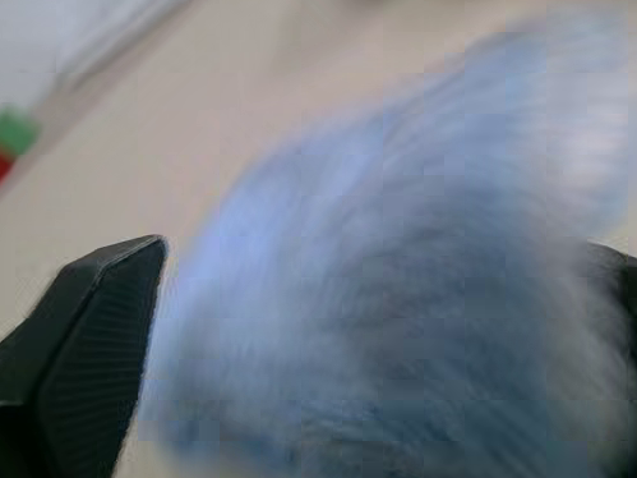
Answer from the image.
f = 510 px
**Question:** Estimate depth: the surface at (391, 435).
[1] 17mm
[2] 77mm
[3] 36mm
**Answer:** 2

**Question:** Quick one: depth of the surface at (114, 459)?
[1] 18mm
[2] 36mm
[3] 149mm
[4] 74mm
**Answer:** 4

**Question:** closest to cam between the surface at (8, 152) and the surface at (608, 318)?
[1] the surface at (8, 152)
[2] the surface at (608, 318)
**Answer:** 2

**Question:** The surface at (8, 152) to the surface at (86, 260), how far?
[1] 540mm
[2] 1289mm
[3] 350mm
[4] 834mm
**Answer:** 1

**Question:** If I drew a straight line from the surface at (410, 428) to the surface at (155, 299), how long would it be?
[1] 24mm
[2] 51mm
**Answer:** 2

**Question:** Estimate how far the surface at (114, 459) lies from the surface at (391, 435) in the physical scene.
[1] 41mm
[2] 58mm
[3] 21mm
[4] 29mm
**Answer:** 1

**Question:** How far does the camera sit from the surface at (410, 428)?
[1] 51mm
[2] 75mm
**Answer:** 2

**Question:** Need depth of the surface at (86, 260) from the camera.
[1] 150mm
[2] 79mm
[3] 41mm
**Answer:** 2

